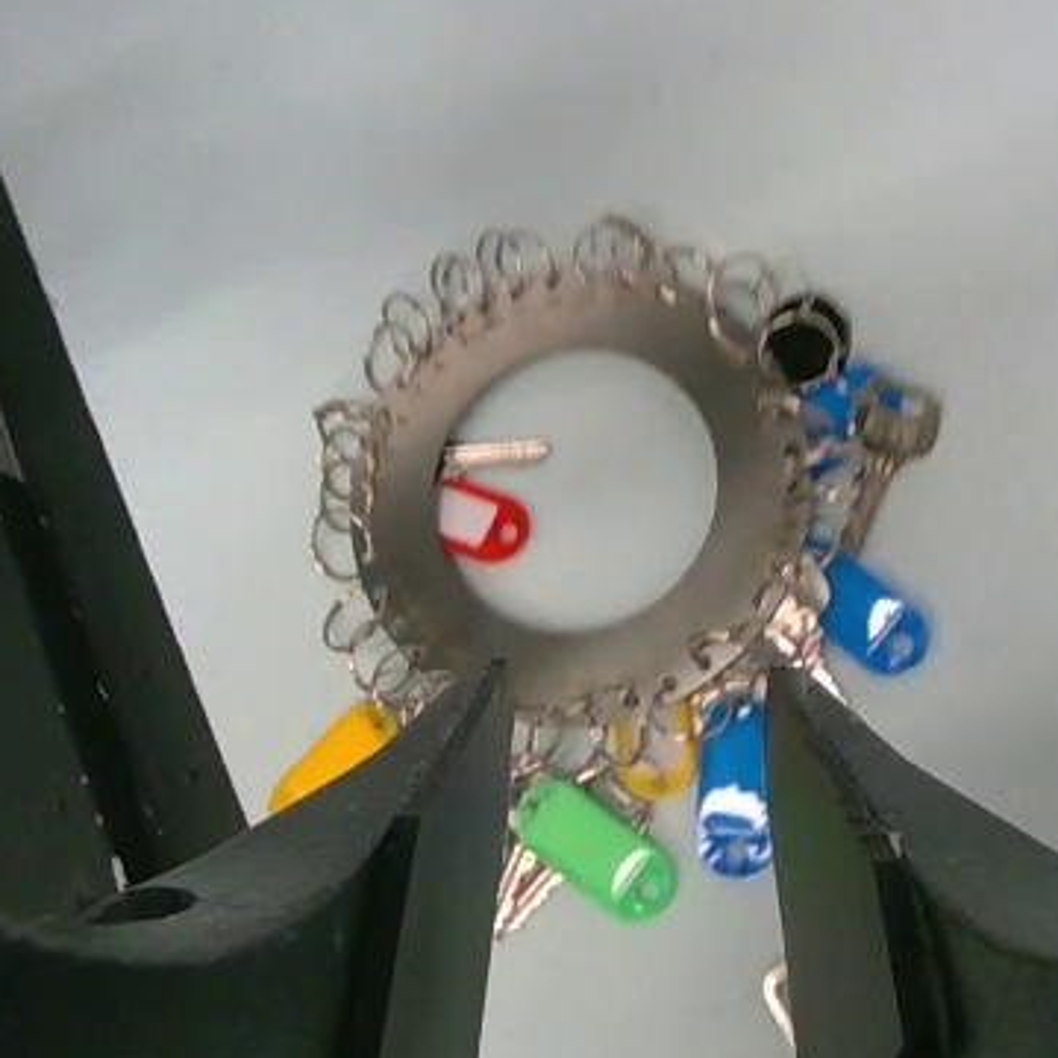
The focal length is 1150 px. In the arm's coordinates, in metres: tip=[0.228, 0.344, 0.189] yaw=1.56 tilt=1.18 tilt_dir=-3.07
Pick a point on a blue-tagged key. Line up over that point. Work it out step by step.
Blue-tagged key: at (733, 759)
Spot straight below the gripper: (767, 795)
Offset right in the image: about -0.008 m
Offset up in the image: about 0.008 m
Image right, in the arm's axes = (cos(yaw), sin(yaw)) = (cos(1.56), sin(1.56)) = (0.011, 1.000)
Image up, in the arm's axes = (-sin(yaw), cos(yaw)) = (-1.000, 0.011)
Move = offset right * image right + offset up * image up = -0.008 * (0.011, 1.000) + 0.008 * (-1.000, 0.011) = (-0.008, -0.008) m
Goal = tip + move = (0.228, 0.344) + (-0.008, -0.008) = (0.220, 0.336) m
Distance to move = sqrt((-0.008)^2 + (-0.008)^2) = 0.011 m
Lined up before the move (within 0.02 m)? 0.011 < 0.02, so yes
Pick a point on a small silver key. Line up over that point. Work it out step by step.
Small silver key: at (903, 418)
Spot straight below the gripper: (767, 795)
Offset right in the image: about 0.043 m
Offset up in the image: about 0.104 m
Image right, in the arm's axes = (cos(yaw), sin(yaw)) = (cos(1.56), sin(1.56)) = (0.011, 1.000)
Image up, in the arm's axes = (-sin(yaw), cos(yaw)) = (-1.000, 0.011)
Move = offset right * image right + offset up * image up = 0.043 * (0.011, 1.000) + 0.104 * (-1.000, 0.011) = (-0.104, 0.044) m
Goal = tip + move = (0.228, 0.344) + (-0.104, 0.044) = (0.124, 0.388) m
Distance to move = sqrt((-0.104)^2 + 0.044^2) = 0.113 m
Lined up before the move (within 0.02 m)? 0.113 >= 0.02, so no
